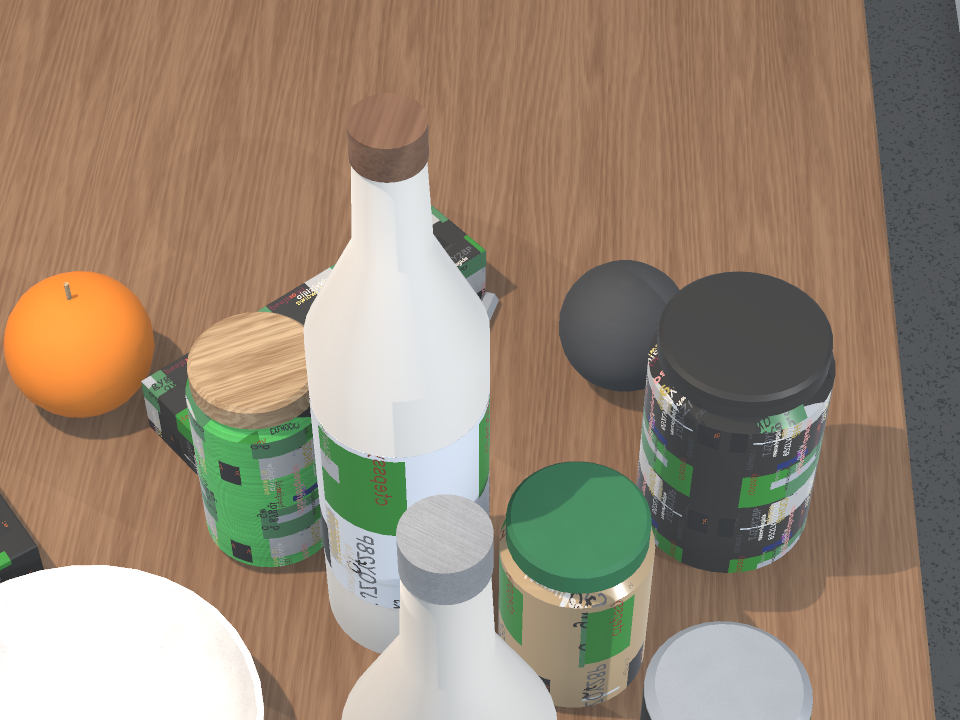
[request] Distance of the jar near (577, 579) from the lens (centimetres)? Format: JSON
[reply] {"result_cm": 86.6}
[request] What is the true 3D distance from the jar near (577, 579) to the ball near (614, 322) (centimetres)? Format: JSON
[reply] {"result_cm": 19.0}
[request] Is it pixel (468, 562) or pixel (178, 353) that's farther from the camera? Format: JSON
[reply] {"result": "pixel (178, 353)"}
[request] Depth to the ball near (614, 322), please. Measure in centimetres. Format: JSON
[reply] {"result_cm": 101.9}
